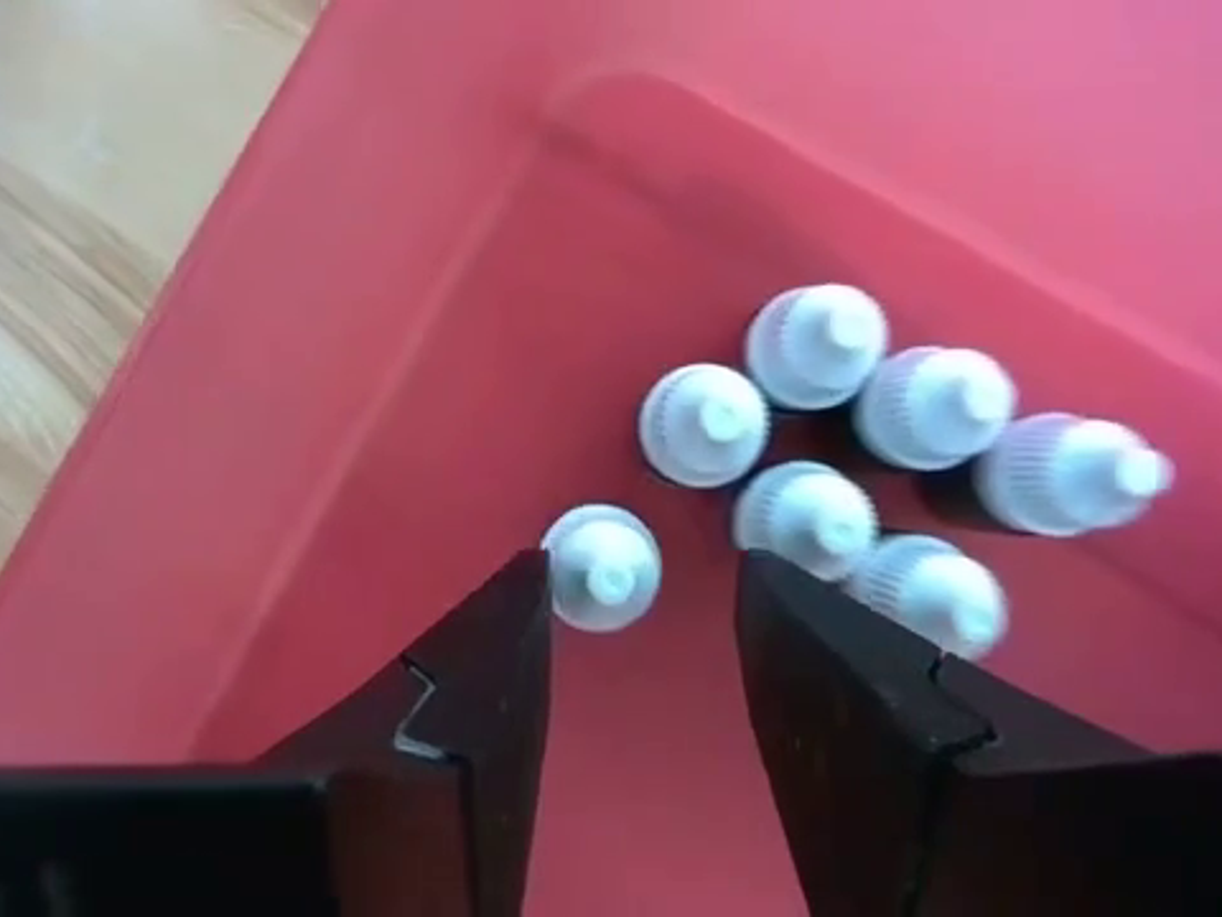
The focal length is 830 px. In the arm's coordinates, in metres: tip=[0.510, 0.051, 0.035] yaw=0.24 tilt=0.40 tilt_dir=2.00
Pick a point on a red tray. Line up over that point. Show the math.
Red tray: pixel (1095, 179)
Going straight down, the gripper lands at: (660, 587)
Offset right in the image: about 0.081 m
Offset up in the image: about 0.072 m
Image right, in the arm's axes = (cos(yaw), sin(yaw)) = (cos(0.24), sin(0.24)) = (0.971, 0.238)
Image up, in the arm's axes = (-sin(yaw), cos(yaw)) = (-0.238, 0.971)
Move = offset right * image right + offset up * image up = 0.081 * (0.971, 0.238) + 0.072 * (-0.238, 0.971) = (0.062, 0.089) m
Goal = tip + move = (0.510, 0.051) + (0.062, 0.089) = (0.572, 0.140) m
Length of the move = sqrt(0.062^2 + 0.089^2) = 0.108 m
Lined up before the move (within 0.02 m)? 0.108 >= 0.02, so no
